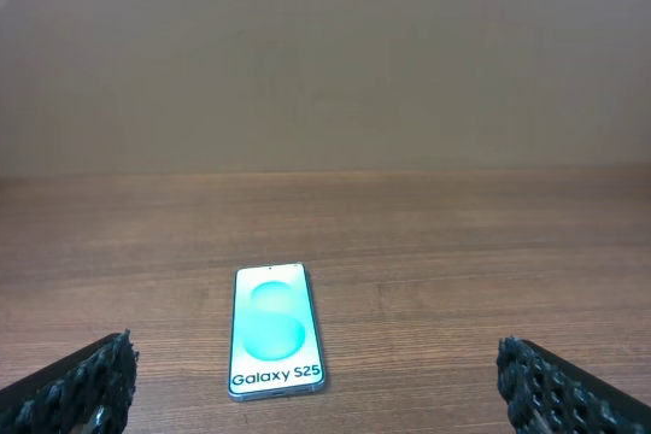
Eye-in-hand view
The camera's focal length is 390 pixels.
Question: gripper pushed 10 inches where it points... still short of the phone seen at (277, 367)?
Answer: No

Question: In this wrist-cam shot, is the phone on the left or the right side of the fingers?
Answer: Left

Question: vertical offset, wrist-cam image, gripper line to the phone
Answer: Down by 6.0 inches

